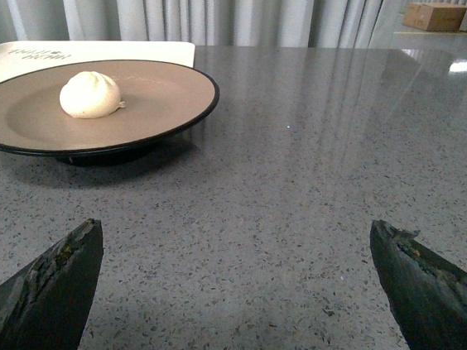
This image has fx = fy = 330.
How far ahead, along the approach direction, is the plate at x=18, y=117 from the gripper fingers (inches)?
Approx. 8.0 in

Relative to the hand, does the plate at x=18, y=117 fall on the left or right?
Left

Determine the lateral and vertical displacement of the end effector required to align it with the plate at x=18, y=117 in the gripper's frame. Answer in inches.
Left by 7.1 in, down by 2.1 in

